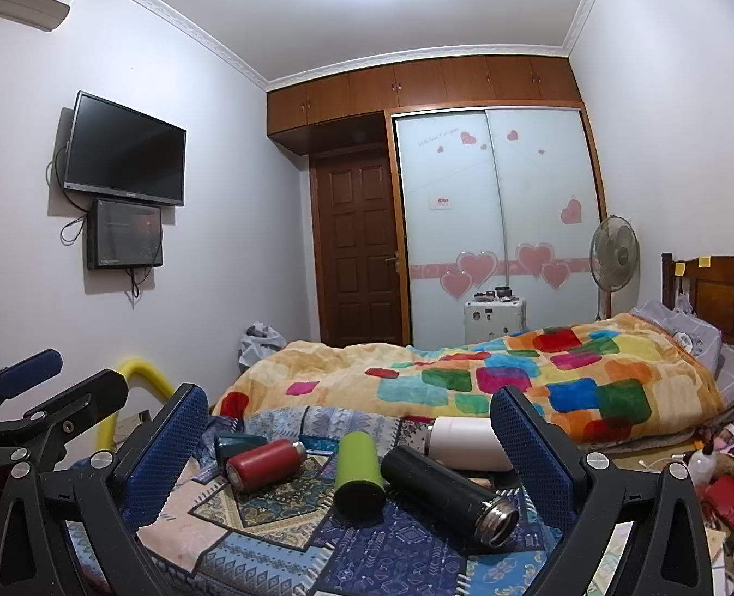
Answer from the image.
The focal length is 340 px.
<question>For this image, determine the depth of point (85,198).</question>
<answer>It's 98 centimeters away.</answer>
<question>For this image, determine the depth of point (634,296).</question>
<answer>It's 161 centimeters away.</answer>
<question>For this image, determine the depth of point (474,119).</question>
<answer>It's 213 centimeters away.</answer>
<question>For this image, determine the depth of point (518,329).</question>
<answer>It's 181 centimeters away.</answer>
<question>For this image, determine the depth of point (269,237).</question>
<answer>It's 255 centimeters away.</answer>
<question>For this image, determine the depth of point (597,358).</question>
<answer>It's 87 centimeters away.</answer>
